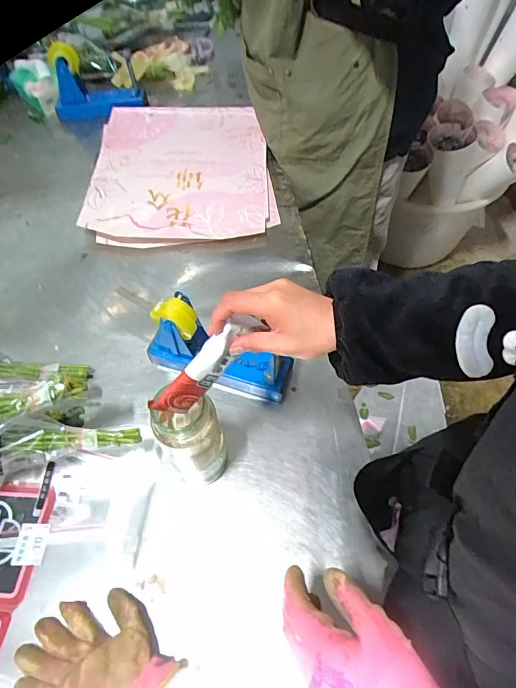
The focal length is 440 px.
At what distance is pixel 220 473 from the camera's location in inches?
21.96

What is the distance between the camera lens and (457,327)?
36.1 centimetres

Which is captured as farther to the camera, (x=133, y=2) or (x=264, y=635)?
(x=133, y=2)

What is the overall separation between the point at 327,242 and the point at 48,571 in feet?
2.64

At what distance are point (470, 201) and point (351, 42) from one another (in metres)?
0.86

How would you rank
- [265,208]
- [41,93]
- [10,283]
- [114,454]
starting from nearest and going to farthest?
[114,454] → [10,283] → [265,208] → [41,93]

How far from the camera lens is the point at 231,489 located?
0.55 m

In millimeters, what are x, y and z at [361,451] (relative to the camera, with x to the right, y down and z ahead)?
(138, 142, 576)

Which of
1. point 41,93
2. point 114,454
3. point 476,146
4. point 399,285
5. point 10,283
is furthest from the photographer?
point 476,146

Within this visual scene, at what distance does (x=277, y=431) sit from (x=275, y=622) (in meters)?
0.22

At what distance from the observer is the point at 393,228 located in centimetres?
143.3

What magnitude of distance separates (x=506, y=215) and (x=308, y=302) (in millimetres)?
1836

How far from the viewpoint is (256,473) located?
1.834ft

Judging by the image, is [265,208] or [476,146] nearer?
[265,208]

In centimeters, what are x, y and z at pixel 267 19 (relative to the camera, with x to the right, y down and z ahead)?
(1.5, -53.2, 71.4)

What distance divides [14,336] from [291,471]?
18.91 inches

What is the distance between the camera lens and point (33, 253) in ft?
2.53

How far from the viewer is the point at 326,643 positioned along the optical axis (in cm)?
29.0

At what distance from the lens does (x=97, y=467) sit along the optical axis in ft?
1.85

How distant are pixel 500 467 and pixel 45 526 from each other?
0.51 metres

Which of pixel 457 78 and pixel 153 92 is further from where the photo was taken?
pixel 457 78

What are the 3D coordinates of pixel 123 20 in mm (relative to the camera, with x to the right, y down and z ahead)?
(-313, -753, 1012)

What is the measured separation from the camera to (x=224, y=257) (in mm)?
787
